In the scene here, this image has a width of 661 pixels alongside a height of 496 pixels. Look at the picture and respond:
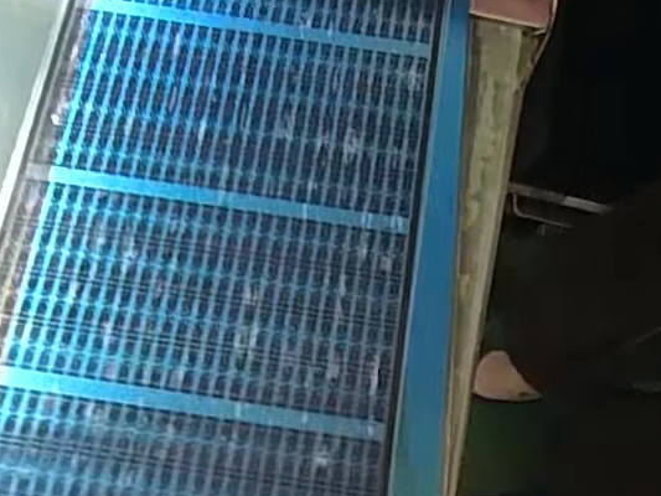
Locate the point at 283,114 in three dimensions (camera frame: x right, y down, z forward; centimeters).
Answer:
(-3.0, -8.6, 45.6)

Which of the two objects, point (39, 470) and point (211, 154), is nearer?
point (39, 470)

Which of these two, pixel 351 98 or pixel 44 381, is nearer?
pixel 44 381

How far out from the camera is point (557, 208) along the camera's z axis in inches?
41.15

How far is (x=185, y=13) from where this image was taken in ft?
1.560

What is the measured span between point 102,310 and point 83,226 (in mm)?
54

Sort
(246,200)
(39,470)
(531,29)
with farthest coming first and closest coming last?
1. (531,29)
2. (246,200)
3. (39,470)

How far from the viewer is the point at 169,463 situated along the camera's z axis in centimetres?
38.5

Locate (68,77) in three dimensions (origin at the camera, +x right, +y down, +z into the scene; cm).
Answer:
(-17.0, -11.1, 46.1)

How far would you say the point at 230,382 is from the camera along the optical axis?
1.319 feet

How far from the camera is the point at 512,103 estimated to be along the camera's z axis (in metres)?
0.474

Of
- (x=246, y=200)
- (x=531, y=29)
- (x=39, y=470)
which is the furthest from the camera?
(x=531, y=29)

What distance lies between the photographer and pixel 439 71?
0.470 meters

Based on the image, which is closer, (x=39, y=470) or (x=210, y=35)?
(x=39, y=470)

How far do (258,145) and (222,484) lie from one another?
0.666ft

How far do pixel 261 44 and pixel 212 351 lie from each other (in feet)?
0.672

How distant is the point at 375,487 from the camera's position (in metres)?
0.381

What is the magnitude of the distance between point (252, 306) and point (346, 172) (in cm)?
10.3

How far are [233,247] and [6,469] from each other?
0.564 ft

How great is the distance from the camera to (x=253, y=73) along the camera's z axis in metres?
0.463

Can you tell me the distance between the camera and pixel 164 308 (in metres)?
0.413

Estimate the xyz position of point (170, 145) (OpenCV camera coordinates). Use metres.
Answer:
(-0.101, -0.064, 0.446)

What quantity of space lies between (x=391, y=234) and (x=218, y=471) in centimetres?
16.8
